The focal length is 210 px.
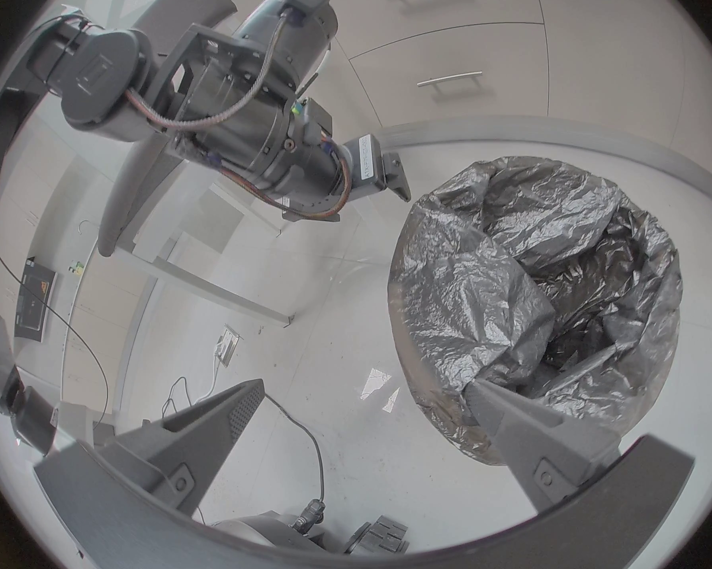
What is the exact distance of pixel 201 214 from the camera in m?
0.805

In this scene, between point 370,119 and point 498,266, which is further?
point 370,119

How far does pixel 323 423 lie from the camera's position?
0.375 m

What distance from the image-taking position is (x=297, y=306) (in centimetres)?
53.8

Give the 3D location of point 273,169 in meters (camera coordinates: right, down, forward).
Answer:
(-0.055, -0.076, 0.120)

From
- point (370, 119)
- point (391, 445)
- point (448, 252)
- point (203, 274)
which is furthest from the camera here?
point (203, 274)

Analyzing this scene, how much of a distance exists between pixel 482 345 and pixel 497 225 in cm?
11.8

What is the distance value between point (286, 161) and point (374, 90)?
0.530 meters

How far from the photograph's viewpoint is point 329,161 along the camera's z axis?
14.4 centimetres

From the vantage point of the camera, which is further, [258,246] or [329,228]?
[258,246]

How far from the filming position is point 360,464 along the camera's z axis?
30.9 cm

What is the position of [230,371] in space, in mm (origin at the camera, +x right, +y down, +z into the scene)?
(-395, 276, 566)

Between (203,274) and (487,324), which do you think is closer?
(487,324)

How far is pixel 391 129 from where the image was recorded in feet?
1.841

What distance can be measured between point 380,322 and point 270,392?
337 millimetres

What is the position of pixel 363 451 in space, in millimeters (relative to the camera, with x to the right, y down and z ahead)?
(13, 308, 318)

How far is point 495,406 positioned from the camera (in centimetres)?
6.4

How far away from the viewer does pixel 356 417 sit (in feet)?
1.156

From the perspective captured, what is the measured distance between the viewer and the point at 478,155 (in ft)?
1.505

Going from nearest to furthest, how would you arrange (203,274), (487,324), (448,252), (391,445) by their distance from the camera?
(487,324) → (448,252) → (391,445) → (203,274)

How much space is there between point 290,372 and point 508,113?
0.820 metres

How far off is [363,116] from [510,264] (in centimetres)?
63.4

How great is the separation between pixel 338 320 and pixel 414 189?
397 mm
